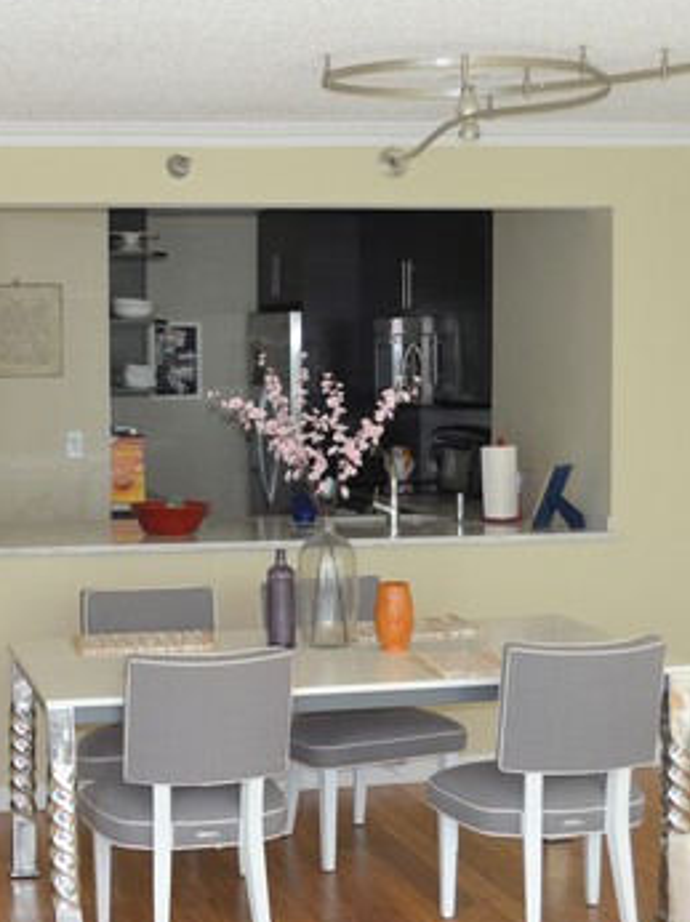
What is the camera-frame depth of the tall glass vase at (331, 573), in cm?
487.9
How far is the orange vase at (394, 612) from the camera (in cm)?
482.8
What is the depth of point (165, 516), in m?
6.230
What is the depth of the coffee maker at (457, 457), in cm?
790.2
